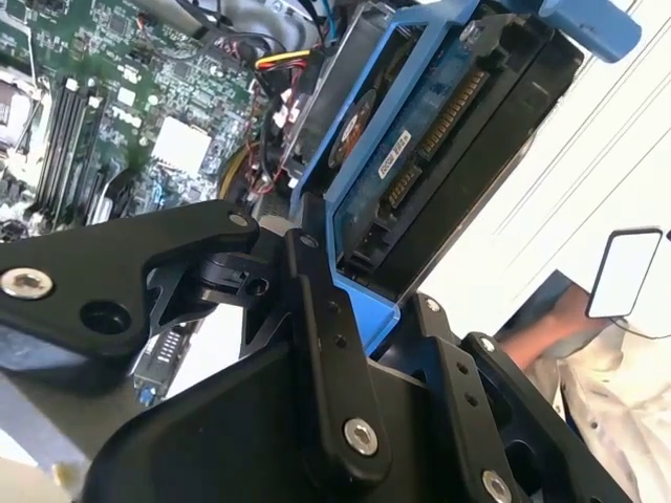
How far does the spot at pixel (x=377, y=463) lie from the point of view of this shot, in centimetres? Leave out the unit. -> 6.1
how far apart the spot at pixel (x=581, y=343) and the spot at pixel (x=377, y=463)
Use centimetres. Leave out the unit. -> 83.6
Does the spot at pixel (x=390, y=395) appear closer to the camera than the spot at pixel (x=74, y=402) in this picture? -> no
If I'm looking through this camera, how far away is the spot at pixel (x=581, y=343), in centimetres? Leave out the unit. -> 75.5
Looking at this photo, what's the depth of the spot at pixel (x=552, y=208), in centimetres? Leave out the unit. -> 46.8
